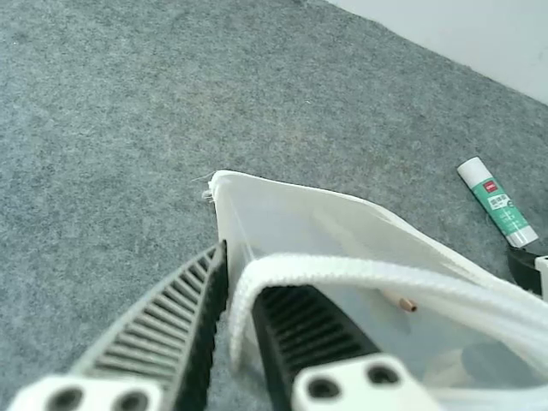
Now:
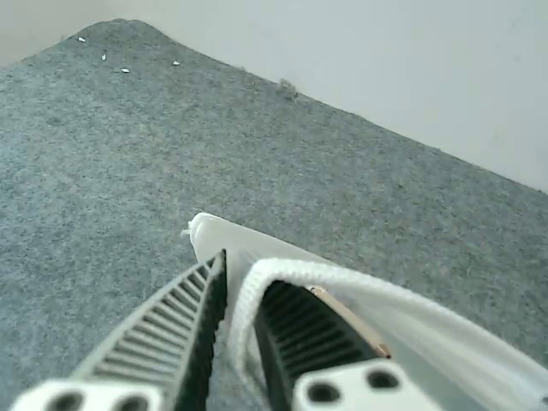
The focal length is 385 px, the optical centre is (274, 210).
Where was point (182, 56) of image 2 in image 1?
out of view
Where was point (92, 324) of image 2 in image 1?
[83, 281]
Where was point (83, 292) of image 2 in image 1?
[70, 246]
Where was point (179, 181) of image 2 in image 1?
[170, 112]
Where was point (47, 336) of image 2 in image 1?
[37, 295]
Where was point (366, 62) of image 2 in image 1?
out of view
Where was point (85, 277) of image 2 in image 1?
[71, 229]
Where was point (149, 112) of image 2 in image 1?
[131, 22]
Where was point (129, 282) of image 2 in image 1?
[120, 234]
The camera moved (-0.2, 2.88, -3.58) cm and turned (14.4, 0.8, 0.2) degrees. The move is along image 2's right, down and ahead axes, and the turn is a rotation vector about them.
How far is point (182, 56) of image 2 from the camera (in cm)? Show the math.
Same point in image 1: out of view, so can't triangulate
Depth by eye ≈ 52.5 cm
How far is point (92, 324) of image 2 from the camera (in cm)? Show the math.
Same point in image 1: (83, 281)
Lens distortion: small
Without the rotation = (83, 281) rotated by (-14.4, -0.8, -0.2) degrees = (60, 390)
Shift in y = 390 - 324 = 66 px
Pixels from centre = 390 - 210 = 180 px
Depth = (focal length · move down - pixels from centre · move ahead) / shift = (385 · 2.88 - 180 · (-3.58)) / 66 = (1108.8 - (-644.4)) / 66 = 1753.2 / 66 = 26.6 cm
